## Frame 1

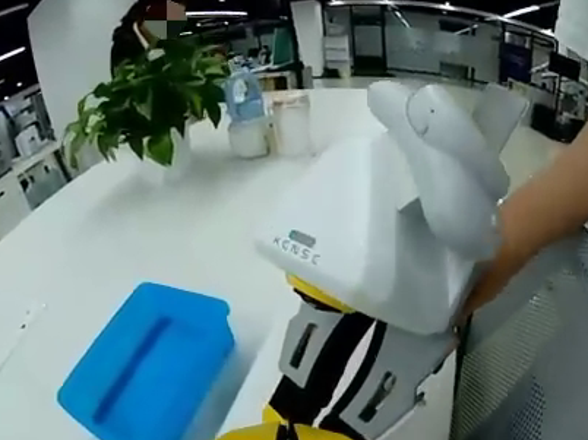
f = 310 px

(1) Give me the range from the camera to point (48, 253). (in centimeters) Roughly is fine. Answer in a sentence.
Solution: It's 51 cm away.
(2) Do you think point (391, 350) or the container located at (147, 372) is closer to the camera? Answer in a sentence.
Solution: Pretty sure it's point (391, 350).
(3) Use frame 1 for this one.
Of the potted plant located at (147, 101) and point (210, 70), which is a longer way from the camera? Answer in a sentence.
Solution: I think point (210, 70).
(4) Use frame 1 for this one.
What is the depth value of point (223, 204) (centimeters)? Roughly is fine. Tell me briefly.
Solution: 55 cm from the camera.
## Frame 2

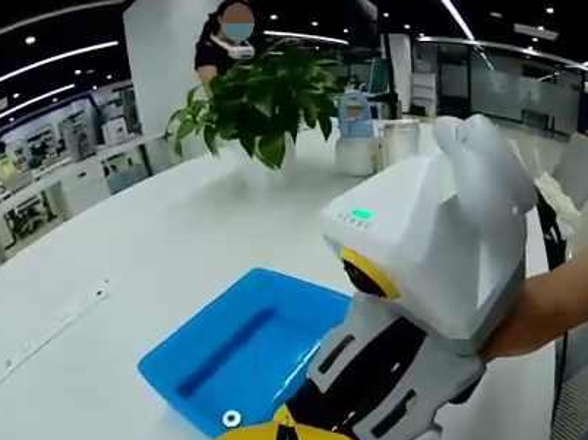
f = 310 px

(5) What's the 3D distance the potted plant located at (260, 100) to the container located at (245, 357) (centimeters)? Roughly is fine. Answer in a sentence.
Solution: My estimate is 45 cm.
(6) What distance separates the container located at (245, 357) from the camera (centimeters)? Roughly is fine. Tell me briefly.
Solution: Somewhere near 28 cm.
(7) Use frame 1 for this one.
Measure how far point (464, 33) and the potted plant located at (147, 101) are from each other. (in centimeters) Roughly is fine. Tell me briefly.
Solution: ~638 cm
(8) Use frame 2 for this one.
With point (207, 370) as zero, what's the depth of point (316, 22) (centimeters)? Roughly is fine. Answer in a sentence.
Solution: It's 422 cm farther away.
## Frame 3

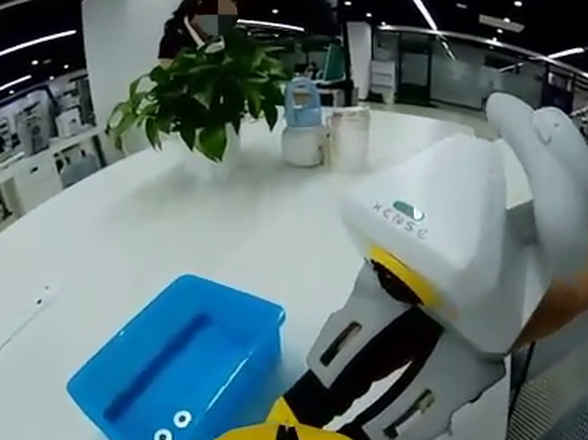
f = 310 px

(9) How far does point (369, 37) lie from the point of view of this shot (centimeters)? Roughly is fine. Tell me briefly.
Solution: 523 cm from the camera.
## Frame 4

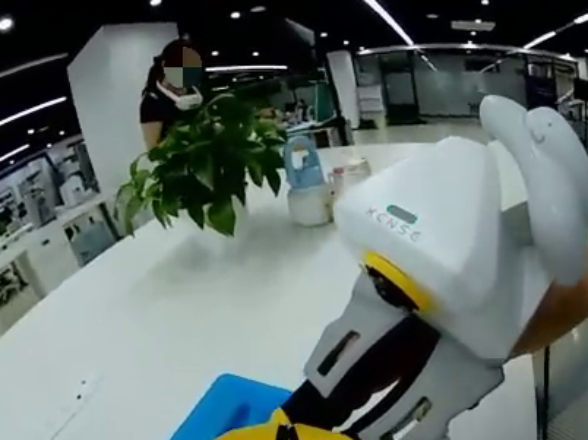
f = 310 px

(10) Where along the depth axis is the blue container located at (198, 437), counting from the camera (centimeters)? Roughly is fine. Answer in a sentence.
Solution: The camera is 24 cm from the blue container located at (198, 437).
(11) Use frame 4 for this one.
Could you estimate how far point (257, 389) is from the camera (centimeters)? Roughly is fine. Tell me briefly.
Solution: 27 cm or so.
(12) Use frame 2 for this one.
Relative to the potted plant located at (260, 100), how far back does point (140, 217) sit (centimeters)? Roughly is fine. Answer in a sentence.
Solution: It's 13 cm farther away.
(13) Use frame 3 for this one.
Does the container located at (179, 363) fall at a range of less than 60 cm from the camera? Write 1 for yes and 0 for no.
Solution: 1
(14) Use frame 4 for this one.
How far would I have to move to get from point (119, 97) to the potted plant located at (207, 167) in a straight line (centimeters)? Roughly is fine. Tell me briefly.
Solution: Close to 278 cm.
